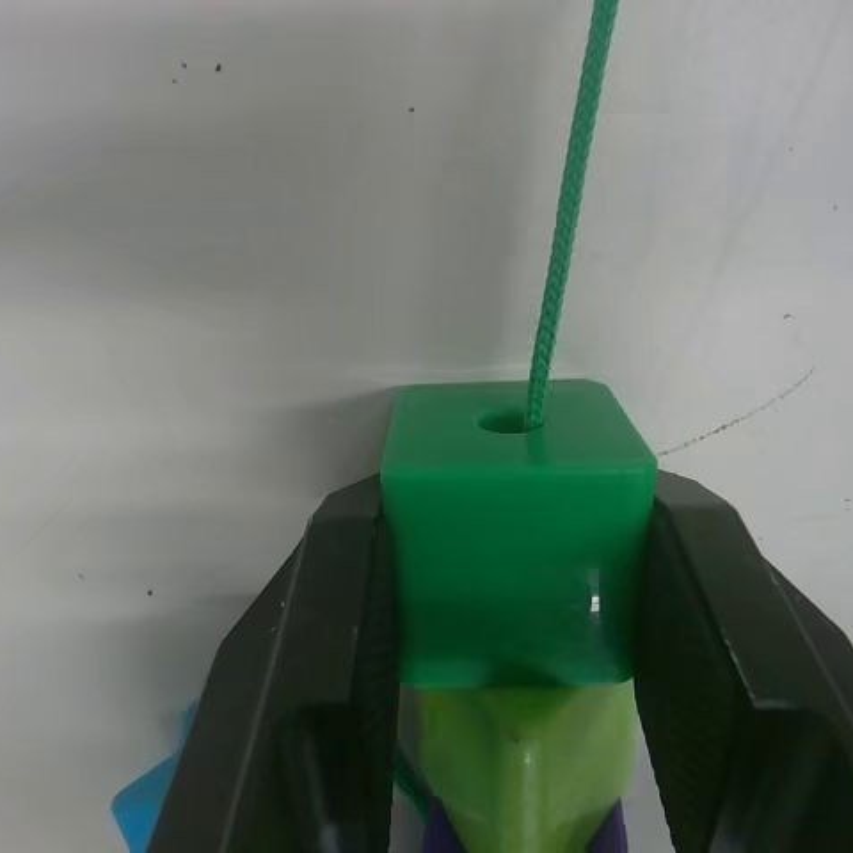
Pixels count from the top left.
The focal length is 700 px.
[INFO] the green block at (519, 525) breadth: 2.7 centimeters
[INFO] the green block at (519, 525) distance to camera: 7.4 centimeters
